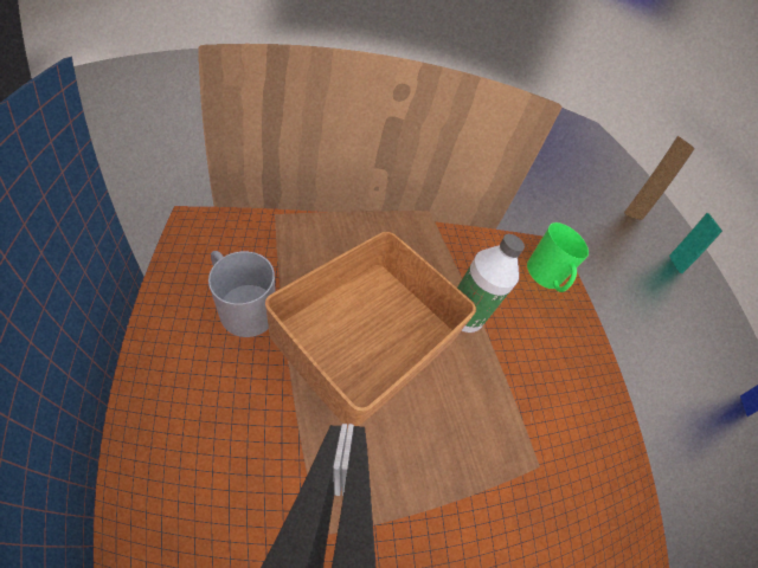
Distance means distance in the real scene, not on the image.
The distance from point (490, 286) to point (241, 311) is 317mm.
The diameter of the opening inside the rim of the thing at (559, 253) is 91mm.
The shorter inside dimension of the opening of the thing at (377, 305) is 172mm.
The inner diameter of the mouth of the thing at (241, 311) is 82mm.
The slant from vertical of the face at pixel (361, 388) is 90°.
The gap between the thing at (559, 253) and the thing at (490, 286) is 158mm.
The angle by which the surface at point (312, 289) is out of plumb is 0°.
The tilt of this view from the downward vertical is 40°.
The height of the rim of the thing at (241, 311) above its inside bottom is 72mm.
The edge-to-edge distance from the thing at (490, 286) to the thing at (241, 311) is 258mm.
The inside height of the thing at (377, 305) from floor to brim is 72mm.
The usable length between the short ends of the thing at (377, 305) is 214mm.
